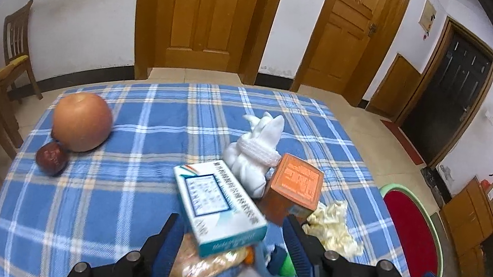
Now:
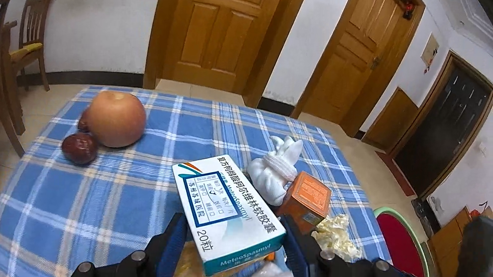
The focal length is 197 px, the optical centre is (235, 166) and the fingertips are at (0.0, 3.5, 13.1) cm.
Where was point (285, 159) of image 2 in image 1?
[260, 142]
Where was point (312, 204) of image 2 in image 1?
[297, 195]
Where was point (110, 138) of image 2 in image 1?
[75, 143]
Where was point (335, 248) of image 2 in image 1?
[331, 247]
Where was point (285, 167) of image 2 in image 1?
[262, 151]
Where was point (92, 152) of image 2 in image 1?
[61, 160]
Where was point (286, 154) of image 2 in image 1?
[262, 136]
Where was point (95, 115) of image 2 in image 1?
[58, 122]
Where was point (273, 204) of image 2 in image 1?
[252, 196]
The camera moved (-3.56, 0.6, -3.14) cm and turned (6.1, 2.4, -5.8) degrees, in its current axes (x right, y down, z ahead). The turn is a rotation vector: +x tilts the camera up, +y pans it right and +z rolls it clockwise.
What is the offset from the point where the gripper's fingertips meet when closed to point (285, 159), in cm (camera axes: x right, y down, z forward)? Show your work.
Match in image 1: (260, 142)
Lens distortion: small
Without the rotation = (260, 142) rotated by (-6.1, -2.4, 5.8) degrees = (253, 165)
Parallax in x = 253 - 285 = -32 px
Pixels from centre = 253 - 235 = 18 px
Depth = (focal length * move right - pixels from centre * move ahead) / parallax = (197 * (-3.56) - 18 * (-3.14)) / (-32) = (-701.32 - (-56.52)) / (-32) = -644.8 / (-32) = 20.1 cm
Right of the camera = (x - centre x) * depth / focal length = (285 - 235) * 20.1 / 197 = 5.1 cm
Down from the camera = (y - centre y) * depth / focal length = (159 - 166) * 20.1 / 197 = -0.7 cm
Offset = (right, down, depth) - fingertips = (5.1, -0.7, 20.1) - (0.0, 3.5, 13.1) = (5.1, -4.2, 7.0) cm
Would closing now pinch that exact spot? no
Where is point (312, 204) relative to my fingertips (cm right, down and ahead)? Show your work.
Match in image 1: (297, 195)
Lens distortion: too large to triangulate
Estimated depth ≈ 18.3 cm
Right of the camera ≈ 7.7 cm
Down from the camera ≈ 3.8 cm
Offset = (right, down, depth) - fingertips = (7.7, 3.8, 18.3) - (0.0, 3.5, 13.1) = (7.7, 0.3, 5.2) cm
Would closing now pinch that exact spot? no
